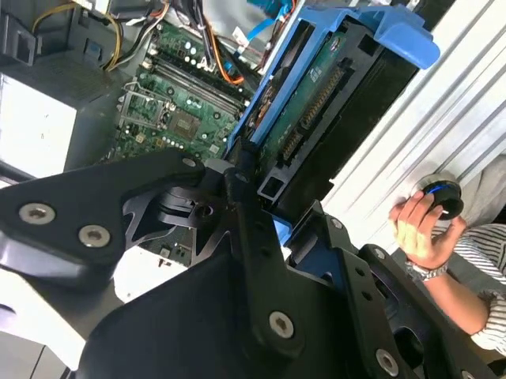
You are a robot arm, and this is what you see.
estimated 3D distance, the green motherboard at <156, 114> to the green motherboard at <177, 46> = 10.3cm
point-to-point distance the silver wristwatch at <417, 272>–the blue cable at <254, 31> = 50.6cm
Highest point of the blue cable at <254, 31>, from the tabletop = 7.7cm
